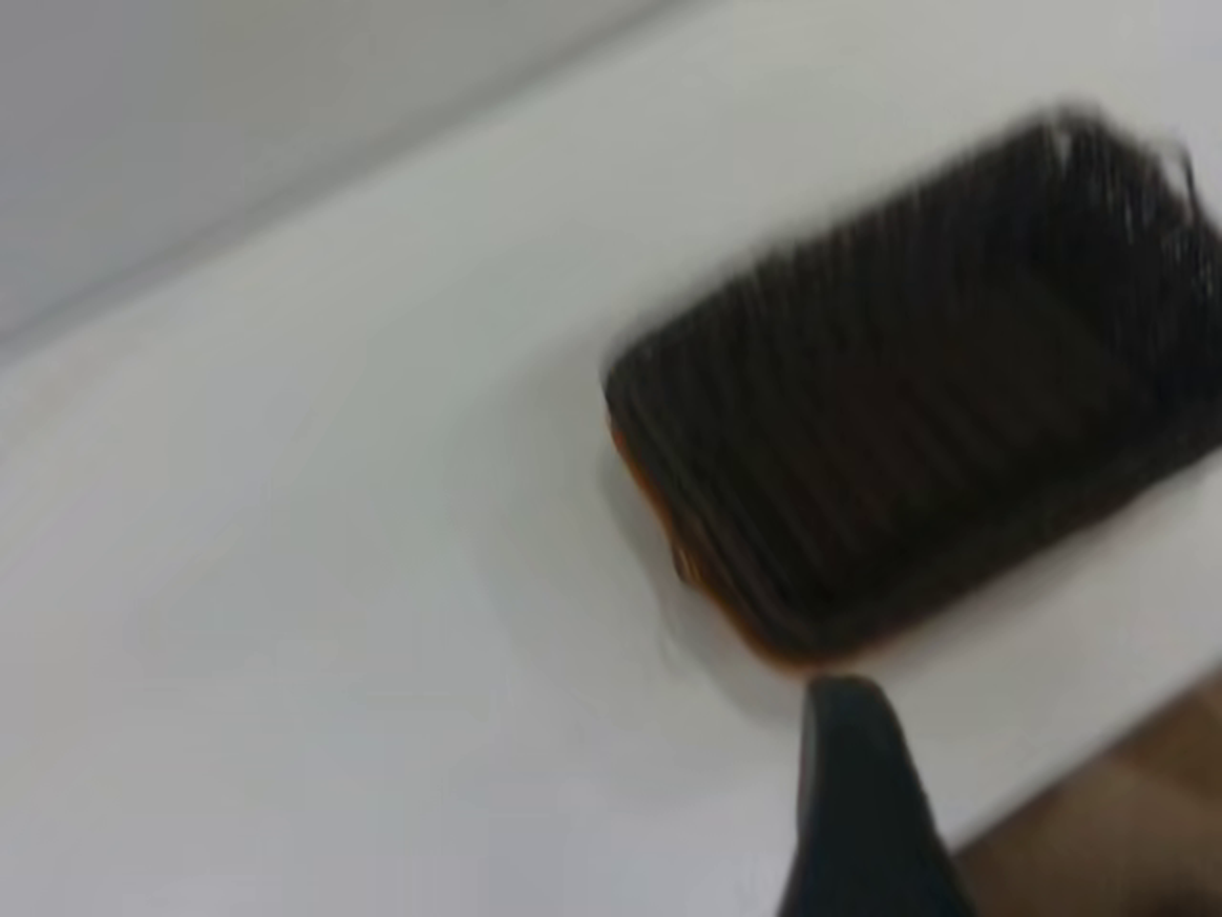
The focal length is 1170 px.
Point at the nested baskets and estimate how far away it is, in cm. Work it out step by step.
Position in the image: (915, 402)
Edge pixels: (854, 217), (1039, 549)
Span in the image = √((1039 - 854)² + (549 - 217)²) = 380 px
Real span ≈ 18.9 cm
Depth = focal length · real span / span in the image = 1170 · 18.9 / 380 = 58.2 cm
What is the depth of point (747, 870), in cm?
58.4
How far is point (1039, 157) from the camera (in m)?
0.62
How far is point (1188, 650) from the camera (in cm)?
59.7
